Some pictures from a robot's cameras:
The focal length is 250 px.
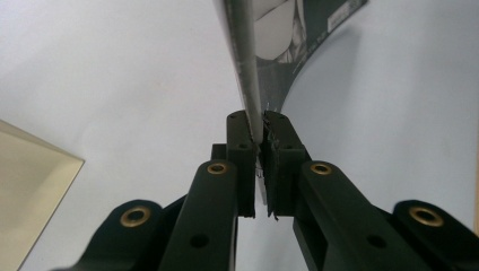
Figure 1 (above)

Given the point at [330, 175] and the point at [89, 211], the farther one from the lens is the point at [89, 211].
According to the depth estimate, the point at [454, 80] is 211 mm from the camera.
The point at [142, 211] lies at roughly 64 mm from the camera.
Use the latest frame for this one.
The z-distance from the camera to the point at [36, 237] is 165 mm.
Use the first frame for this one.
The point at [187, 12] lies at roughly 249 mm from the camera.
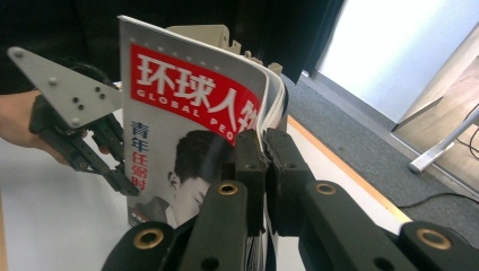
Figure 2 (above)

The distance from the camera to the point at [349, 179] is 464 mm.
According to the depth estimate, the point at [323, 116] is 1712 mm from the camera.
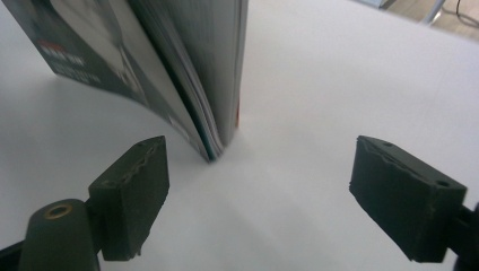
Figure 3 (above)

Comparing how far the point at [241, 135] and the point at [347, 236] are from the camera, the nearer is the point at [347, 236].
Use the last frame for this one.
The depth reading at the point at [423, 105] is 243 mm.
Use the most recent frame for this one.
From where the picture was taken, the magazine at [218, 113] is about 165 mm away.
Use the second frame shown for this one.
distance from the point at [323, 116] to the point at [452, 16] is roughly 836 mm
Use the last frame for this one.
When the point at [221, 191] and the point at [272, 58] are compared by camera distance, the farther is the point at [272, 58].
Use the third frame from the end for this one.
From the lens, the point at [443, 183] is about 176 mm away.
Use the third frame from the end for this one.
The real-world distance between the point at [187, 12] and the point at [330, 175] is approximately 236 mm.
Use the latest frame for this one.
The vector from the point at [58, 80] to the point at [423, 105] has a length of 377 mm.
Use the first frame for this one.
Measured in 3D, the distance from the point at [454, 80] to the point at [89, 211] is 312 mm.
